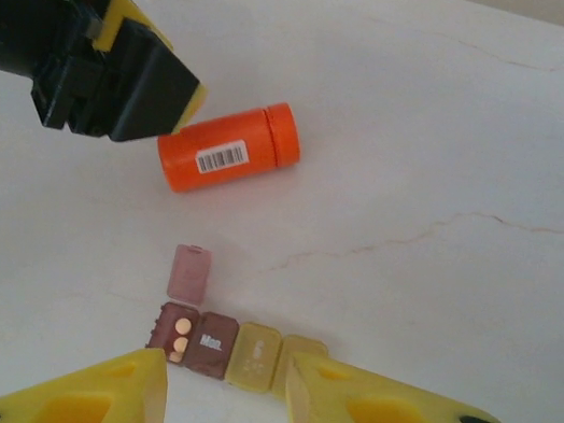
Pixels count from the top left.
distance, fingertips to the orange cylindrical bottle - 25cm.
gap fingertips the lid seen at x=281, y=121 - 26cm.
